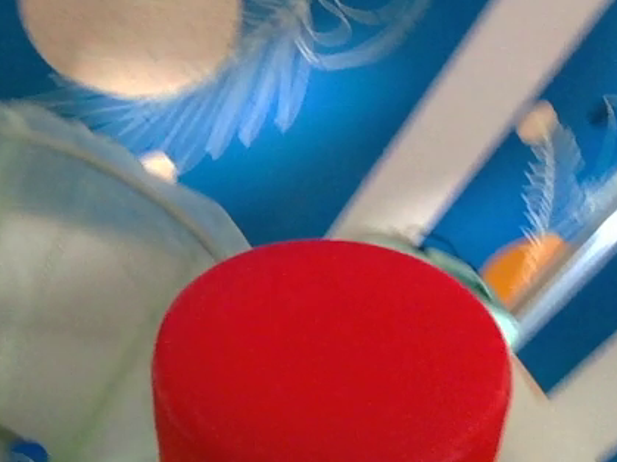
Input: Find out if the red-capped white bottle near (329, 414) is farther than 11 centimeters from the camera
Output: No.
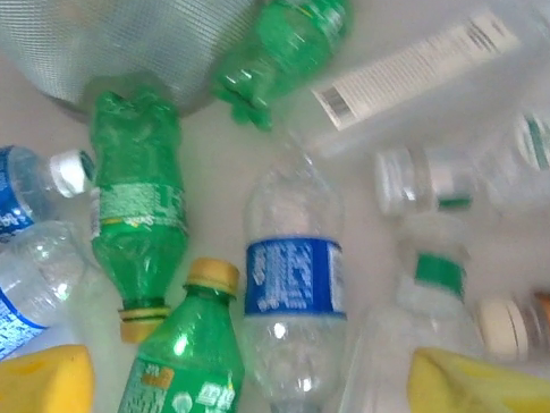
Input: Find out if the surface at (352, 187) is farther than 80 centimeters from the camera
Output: No.
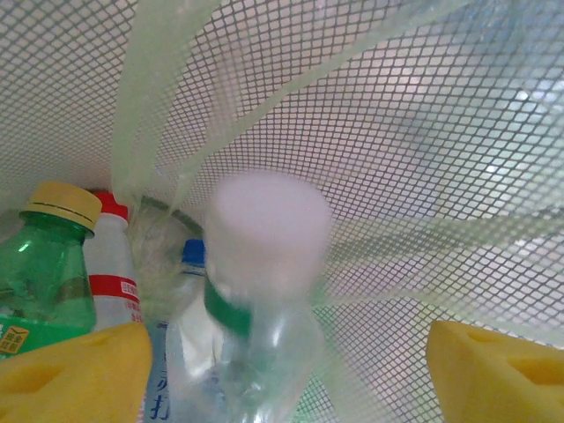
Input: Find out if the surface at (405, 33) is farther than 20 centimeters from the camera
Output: No.
